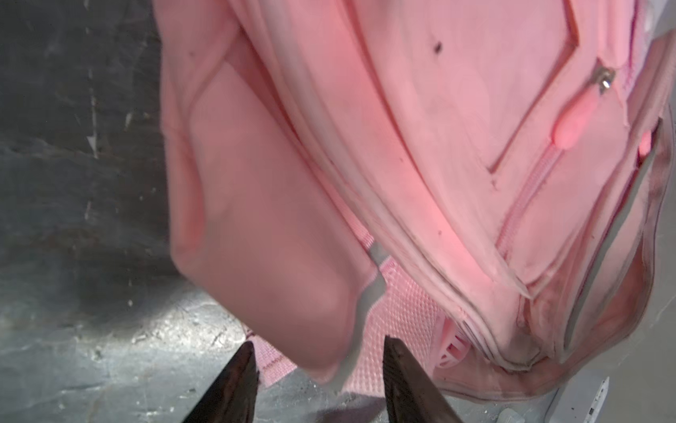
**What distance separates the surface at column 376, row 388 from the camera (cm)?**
10.9

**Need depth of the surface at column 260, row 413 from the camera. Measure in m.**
0.137

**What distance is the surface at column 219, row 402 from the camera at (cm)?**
6.4

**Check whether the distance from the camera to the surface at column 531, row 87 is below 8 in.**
yes

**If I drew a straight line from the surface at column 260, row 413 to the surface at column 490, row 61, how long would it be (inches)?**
7.0

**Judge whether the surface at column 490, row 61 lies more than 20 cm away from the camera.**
no

